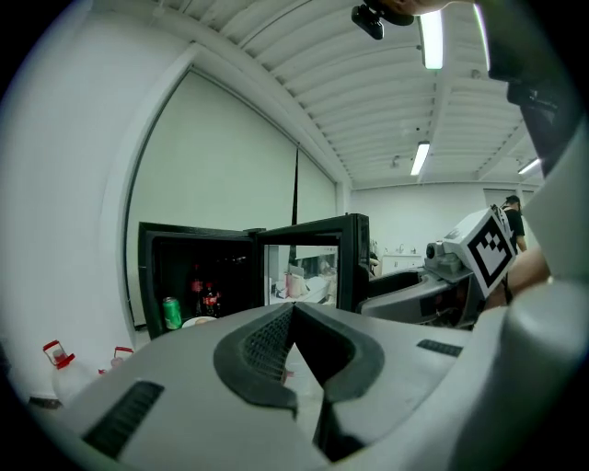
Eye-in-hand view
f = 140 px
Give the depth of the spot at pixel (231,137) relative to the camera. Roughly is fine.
About 113 centimetres.
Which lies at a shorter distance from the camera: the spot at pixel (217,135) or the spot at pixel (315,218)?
The spot at pixel (217,135).
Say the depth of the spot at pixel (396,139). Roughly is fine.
About 203 centimetres.
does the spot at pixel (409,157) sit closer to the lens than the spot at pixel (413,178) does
Yep.
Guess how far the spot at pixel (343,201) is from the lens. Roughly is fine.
About 355 centimetres.
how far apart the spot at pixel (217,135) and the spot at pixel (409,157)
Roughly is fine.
About 385 centimetres.
